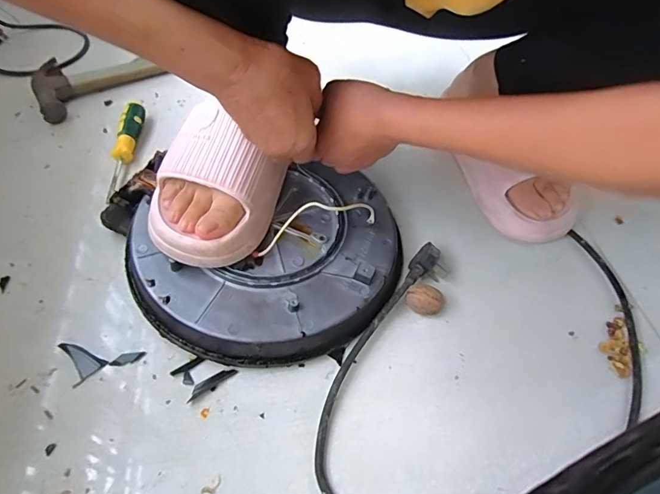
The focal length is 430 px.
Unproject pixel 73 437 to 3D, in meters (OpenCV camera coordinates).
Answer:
(-0.206, 0.153, 0.347)

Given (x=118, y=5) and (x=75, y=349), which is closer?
(x=118, y=5)

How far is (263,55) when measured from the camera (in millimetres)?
283

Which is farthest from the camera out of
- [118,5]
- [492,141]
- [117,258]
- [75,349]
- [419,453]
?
[117,258]

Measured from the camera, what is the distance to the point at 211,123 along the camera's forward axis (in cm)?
39.8

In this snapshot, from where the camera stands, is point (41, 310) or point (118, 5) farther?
point (41, 310)

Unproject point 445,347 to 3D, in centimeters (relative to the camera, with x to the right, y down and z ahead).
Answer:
(10.9, 9.5, 41.1)

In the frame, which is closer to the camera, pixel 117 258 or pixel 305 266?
pixel 305 266

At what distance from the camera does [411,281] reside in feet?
1.40

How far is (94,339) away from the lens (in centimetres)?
39.8

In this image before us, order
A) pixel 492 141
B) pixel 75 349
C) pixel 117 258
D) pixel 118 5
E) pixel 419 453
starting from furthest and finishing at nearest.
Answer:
1. pixel 117 258
2. pixel 75 349
3. pixel 419 453
4. pixel 492 141
5. pixel 118 5

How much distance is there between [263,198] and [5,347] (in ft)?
0.89

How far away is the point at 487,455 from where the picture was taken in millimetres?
352

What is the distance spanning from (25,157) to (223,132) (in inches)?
12.93

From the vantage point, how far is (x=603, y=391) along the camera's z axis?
0.40m

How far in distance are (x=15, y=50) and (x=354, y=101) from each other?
69.7 cm

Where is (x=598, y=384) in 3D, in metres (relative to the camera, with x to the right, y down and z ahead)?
(0.244, 0.125, 0.397)

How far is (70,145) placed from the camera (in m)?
0.56

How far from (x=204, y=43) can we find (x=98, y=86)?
1.548ft

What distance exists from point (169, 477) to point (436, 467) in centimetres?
20.8

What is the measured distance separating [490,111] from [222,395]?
0.30 m

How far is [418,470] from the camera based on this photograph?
1.137 ft

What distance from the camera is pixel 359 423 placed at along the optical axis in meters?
0.36
